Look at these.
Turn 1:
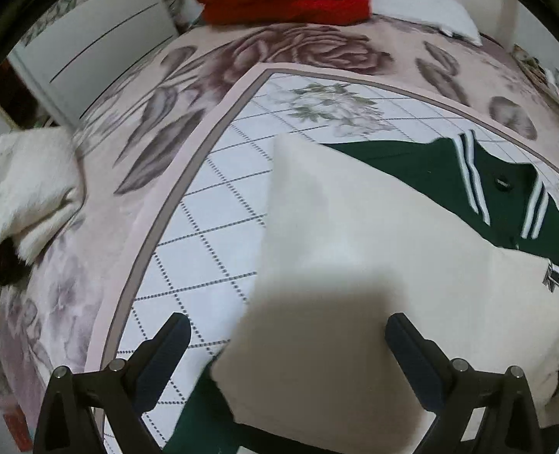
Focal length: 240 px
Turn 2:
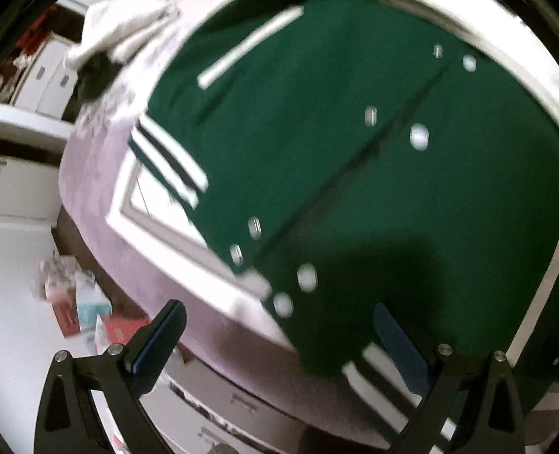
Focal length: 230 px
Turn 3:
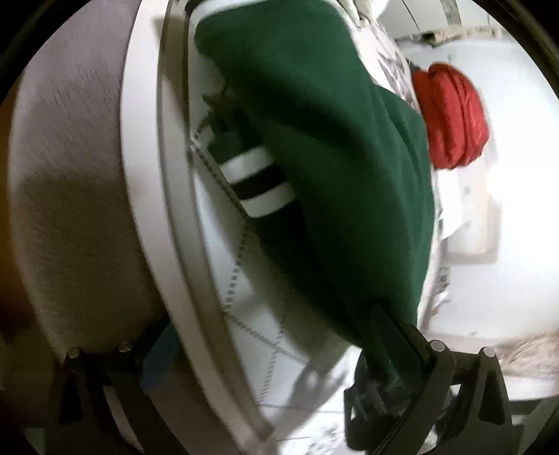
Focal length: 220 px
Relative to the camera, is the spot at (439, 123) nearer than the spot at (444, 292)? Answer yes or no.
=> yes
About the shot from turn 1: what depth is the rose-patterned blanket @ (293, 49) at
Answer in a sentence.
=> Its depth is about 45.9 centimeters.
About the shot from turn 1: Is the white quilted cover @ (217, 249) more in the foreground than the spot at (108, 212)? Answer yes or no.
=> yes
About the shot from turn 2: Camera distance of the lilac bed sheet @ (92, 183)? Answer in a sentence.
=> It's roughly 31.2 centimeters from the lens.
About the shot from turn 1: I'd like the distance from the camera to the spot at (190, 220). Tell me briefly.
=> Somewhere near 26.8 centimeters.
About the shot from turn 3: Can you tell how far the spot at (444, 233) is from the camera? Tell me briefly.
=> Around 118.6 centimeters.
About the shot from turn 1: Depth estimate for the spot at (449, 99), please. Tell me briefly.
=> Estimated at 33.6 centimeters.
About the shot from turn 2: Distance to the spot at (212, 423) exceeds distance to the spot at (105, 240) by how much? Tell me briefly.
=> Roughly 21.2 centimeters.
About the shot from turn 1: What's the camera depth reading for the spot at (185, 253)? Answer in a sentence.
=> It's about 25.0 centimeters away.
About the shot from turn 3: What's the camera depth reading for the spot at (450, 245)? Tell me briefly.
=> 153.8 centimeters.
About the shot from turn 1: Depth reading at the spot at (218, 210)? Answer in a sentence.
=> That's 26.8 centimeters.
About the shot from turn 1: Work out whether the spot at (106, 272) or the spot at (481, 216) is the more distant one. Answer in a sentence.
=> The spot at (106, 272) lies farther out.
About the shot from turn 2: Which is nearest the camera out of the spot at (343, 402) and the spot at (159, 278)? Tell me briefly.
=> The spot at (343, 402).
